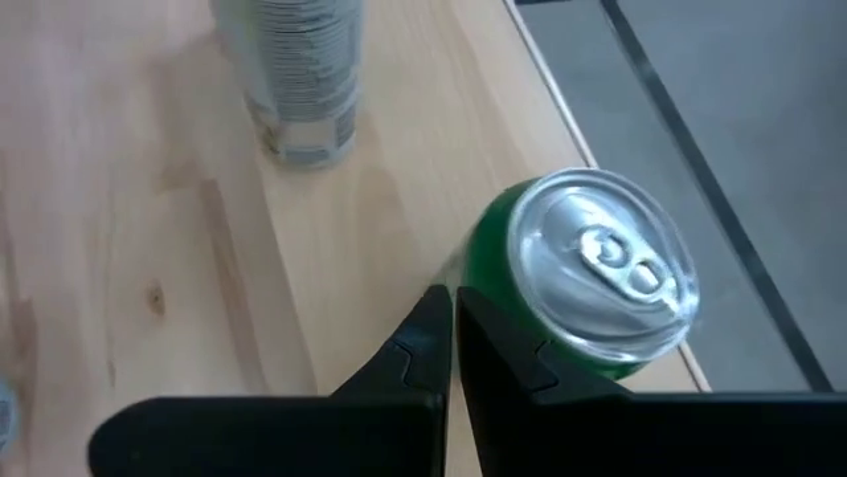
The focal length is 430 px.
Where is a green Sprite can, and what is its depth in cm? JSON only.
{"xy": [577, 259], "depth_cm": 11.5}
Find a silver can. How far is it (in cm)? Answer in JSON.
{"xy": [293, 39], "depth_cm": 14.8}
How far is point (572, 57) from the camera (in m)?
1.46
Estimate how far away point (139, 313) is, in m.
0.24
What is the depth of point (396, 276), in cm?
23.0
